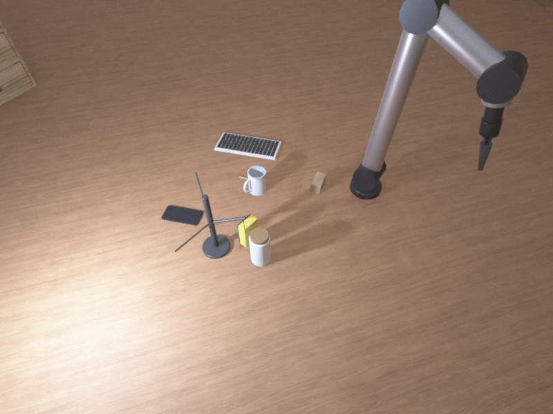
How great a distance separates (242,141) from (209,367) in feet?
3.409

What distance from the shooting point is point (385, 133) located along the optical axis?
4.086 ft

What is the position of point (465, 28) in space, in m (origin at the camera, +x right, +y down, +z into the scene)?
(0.492, -0.465, 0.914)

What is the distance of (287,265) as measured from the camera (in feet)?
4.186

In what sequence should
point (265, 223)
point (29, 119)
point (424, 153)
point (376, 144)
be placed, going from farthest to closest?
point (29, 119) > point (424, 153) > point (265, 223) > point (376, 144)

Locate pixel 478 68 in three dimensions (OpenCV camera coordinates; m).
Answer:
(0.534, -0.366, 0.928)

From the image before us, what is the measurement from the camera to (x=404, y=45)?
101.8 centimetres

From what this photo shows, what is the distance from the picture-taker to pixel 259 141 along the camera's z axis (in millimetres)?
1720

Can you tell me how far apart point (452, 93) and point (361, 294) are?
4.756ft

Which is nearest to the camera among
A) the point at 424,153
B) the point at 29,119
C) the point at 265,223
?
the point at 265,223

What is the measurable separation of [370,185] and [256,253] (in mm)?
554

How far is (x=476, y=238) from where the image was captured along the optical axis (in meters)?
1.353

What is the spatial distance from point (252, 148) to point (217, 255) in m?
0.610

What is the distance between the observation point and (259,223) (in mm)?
1403

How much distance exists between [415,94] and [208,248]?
150.1cm

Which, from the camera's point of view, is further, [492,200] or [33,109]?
[33,109]

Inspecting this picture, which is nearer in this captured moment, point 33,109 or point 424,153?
point 424,153

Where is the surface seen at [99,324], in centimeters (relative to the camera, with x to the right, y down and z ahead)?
(-57.2, 38.0, 113.2)

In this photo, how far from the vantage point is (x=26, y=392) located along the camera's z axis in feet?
3.288

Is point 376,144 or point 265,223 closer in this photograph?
point 376,144

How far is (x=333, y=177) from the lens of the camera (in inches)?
61.88

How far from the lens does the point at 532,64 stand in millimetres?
2241

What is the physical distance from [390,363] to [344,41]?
216.5cm
